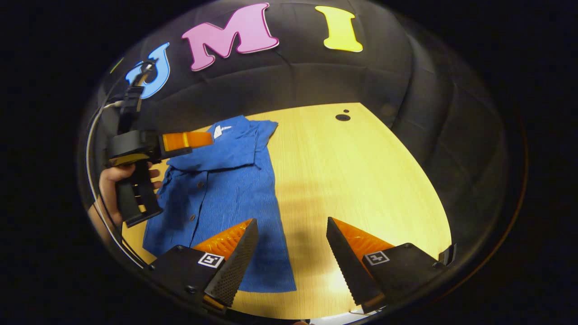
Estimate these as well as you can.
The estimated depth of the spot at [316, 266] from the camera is 17 centimeters.
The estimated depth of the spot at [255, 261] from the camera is 18 centimeters.
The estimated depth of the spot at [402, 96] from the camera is 49 centimeters.
